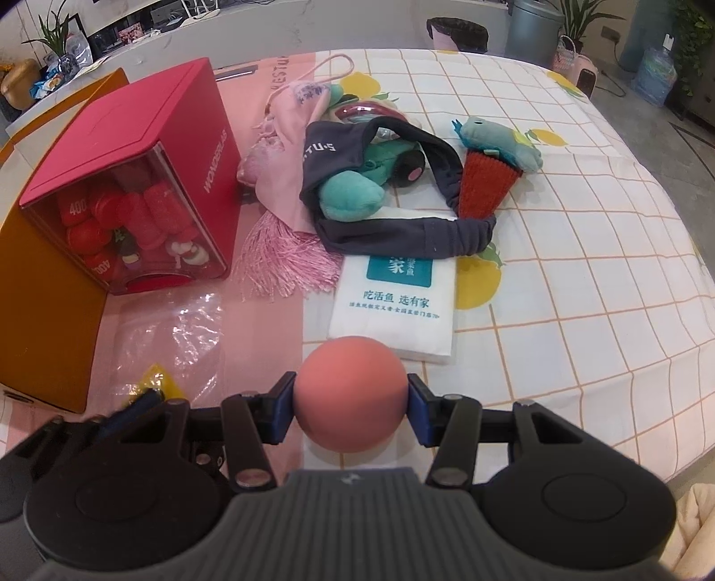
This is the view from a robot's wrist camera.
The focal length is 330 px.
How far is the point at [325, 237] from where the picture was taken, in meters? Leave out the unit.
0.214
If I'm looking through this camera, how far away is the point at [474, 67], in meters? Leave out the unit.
0.356
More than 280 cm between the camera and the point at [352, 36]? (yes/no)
no
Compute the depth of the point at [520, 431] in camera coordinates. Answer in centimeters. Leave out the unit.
7.2
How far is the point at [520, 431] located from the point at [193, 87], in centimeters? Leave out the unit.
22.5
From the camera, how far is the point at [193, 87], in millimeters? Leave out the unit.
153
